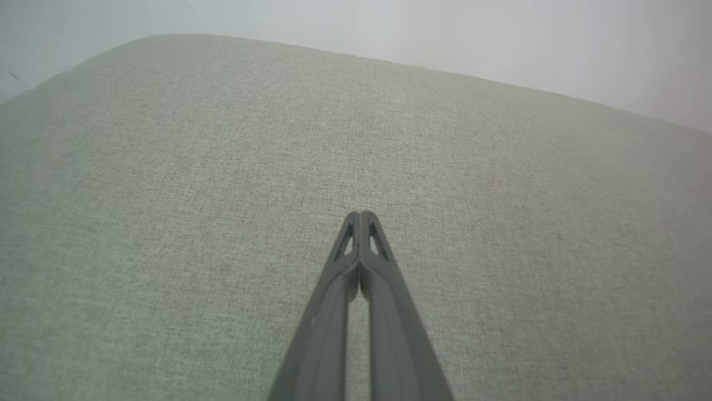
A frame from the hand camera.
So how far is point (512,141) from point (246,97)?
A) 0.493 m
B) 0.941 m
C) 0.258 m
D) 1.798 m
C
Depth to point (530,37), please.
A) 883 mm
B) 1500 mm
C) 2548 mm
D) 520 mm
D
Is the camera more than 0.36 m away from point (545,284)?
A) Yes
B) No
B
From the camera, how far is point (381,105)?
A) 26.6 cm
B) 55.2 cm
A
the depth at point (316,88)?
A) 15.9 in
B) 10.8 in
B
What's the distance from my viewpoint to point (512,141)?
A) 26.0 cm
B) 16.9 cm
A
